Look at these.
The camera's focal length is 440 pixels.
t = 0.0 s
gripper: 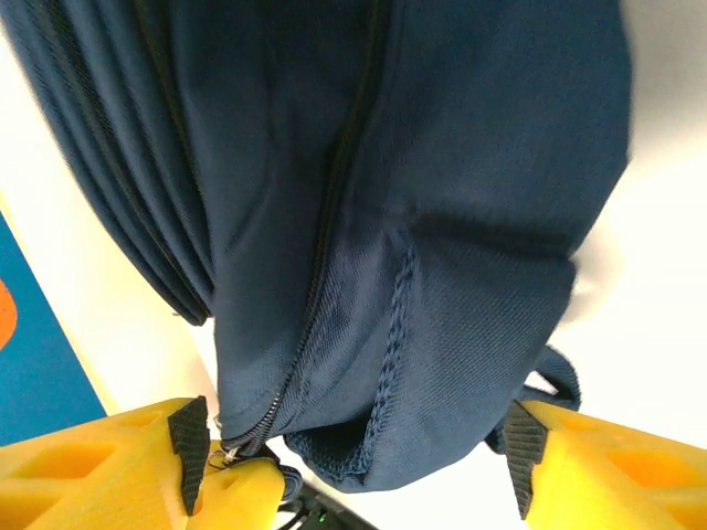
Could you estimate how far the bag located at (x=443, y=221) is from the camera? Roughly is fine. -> 11 cm
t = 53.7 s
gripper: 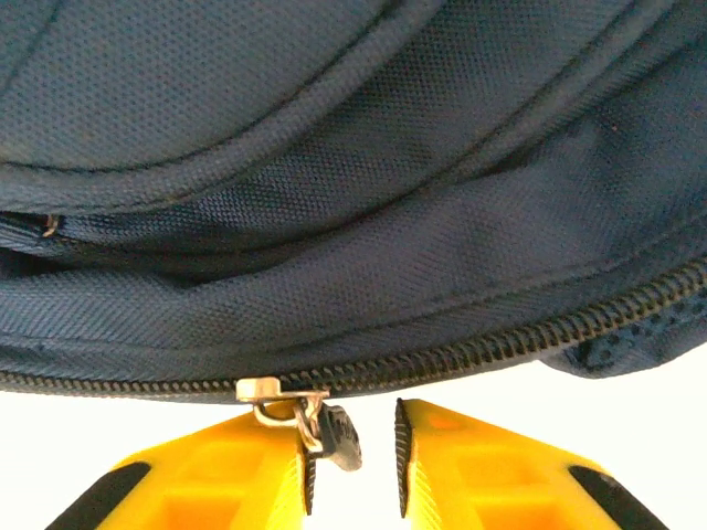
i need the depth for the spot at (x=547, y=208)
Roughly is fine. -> 7 cm
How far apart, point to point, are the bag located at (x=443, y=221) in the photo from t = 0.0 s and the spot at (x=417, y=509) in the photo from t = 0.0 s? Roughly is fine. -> 29 cm
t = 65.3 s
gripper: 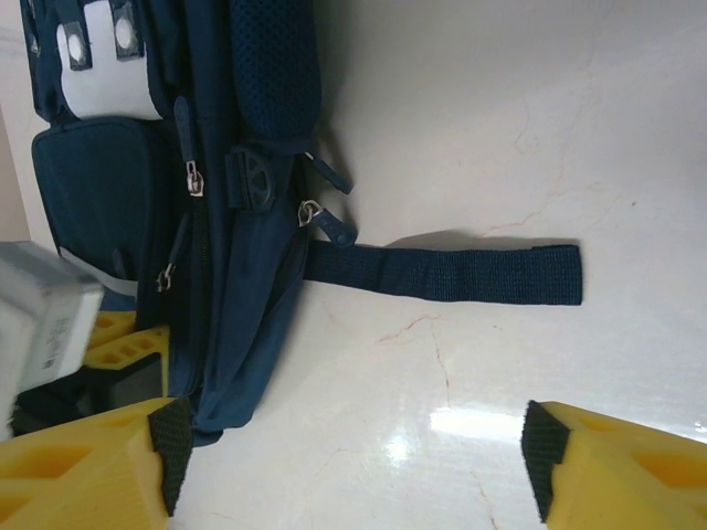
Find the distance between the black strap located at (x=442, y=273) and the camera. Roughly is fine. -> 21 cm
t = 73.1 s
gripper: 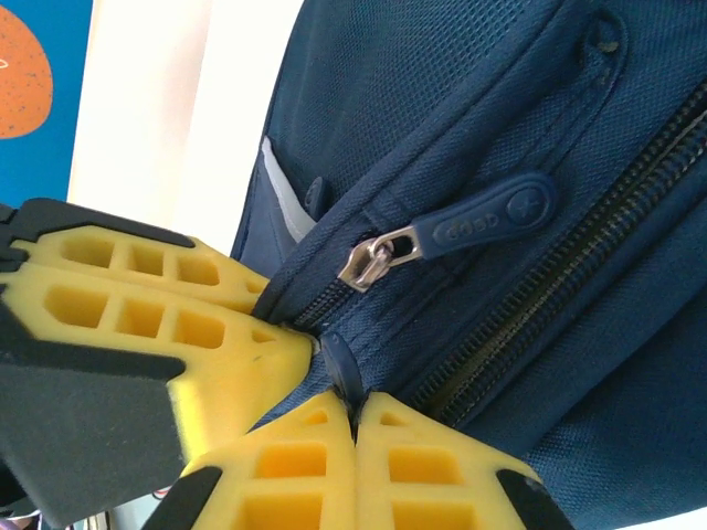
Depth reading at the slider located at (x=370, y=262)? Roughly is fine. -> 9 cm
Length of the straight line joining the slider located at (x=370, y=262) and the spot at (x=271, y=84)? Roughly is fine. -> 38 cm
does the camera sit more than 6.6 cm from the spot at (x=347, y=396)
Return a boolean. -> true
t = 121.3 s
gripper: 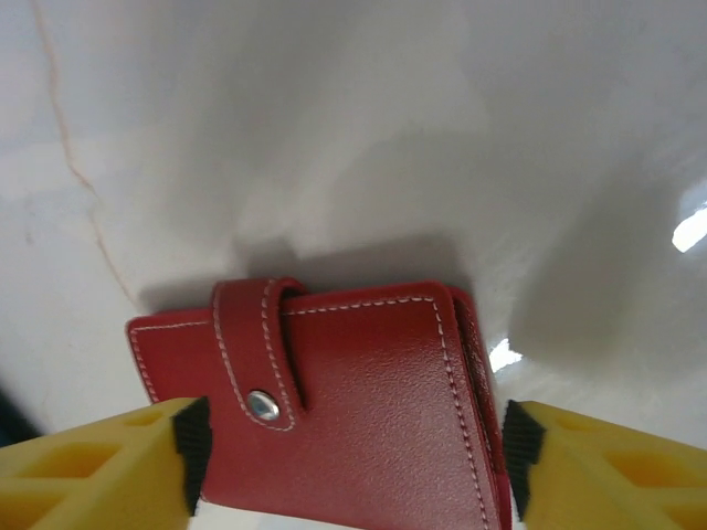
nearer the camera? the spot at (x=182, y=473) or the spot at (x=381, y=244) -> the spot at (x=182, y=473)
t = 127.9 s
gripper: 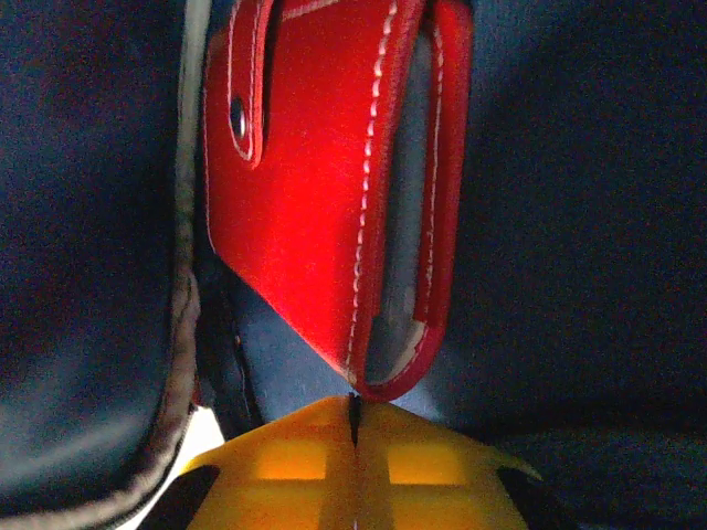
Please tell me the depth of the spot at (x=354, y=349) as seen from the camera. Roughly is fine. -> 9 cm
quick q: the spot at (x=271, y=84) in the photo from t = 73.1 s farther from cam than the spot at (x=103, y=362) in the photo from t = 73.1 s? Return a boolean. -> true
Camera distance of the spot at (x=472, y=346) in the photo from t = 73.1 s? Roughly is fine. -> 10 cm
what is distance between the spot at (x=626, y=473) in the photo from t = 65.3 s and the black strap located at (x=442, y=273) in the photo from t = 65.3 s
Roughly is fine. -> 15 cm
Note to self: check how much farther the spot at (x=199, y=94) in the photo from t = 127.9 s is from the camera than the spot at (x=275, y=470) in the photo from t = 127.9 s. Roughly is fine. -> 8 cm
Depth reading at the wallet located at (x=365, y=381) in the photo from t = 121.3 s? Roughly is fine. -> 11 cm
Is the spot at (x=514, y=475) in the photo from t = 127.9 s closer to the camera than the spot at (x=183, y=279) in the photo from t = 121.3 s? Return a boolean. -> true
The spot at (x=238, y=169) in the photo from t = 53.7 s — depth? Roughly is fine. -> 6 cm
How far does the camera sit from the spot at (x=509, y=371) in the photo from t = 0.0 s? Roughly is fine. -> 11 cm
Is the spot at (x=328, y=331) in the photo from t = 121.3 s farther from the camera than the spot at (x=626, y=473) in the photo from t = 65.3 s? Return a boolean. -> true
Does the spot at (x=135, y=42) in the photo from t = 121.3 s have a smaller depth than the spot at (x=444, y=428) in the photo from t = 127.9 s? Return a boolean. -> false
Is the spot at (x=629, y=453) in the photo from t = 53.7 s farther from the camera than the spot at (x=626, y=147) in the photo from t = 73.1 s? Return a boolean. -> true
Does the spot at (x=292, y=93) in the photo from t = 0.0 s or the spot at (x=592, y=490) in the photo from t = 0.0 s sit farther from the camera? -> the spot at (x=292, y=93) in the photo from t = 0.0 s
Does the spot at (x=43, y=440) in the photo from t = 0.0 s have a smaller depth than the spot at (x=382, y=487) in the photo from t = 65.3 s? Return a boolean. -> true
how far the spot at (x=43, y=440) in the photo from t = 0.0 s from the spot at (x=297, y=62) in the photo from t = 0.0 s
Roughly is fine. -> 10 cm
